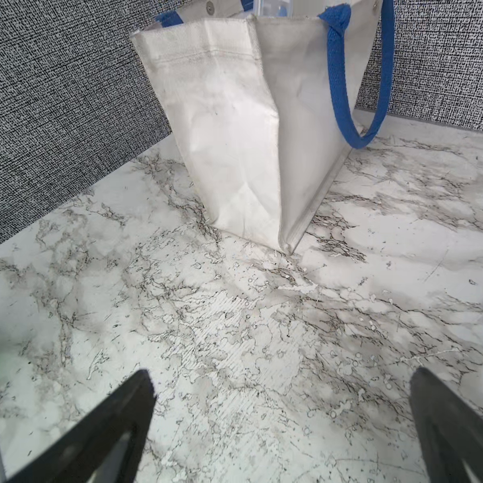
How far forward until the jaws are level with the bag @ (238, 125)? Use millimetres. Approx. 246 millimetres
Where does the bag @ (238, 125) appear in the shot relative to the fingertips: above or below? Above
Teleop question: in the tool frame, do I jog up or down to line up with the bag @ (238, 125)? Up
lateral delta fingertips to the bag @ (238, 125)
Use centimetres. 4.8 centimetres to the left
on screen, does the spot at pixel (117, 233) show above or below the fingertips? Above
